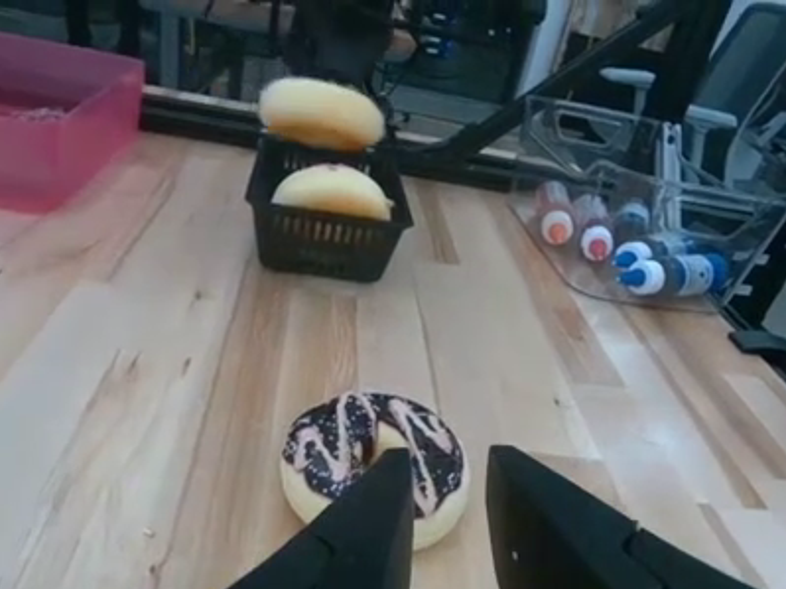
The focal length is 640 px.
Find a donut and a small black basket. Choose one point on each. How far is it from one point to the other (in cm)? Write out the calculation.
Donut: at (312, 111), depth ≈ 42.8 cm
Small black basket: at (312, 243), depth ≈ 43.8 cm
Gap in the image plane ≈ 8.7 cm
Depth gap = 43.8 − 42.8 = 1.0 cm
Total distance = √(gap in the image plane² + depth gap²) = √(8.7² + 1.0²) = 8.8 cm
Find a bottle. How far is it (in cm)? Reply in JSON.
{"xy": [676, 274], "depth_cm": 53.0}
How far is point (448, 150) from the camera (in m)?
0.71
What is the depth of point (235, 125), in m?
0.68
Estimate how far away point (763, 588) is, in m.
0.29
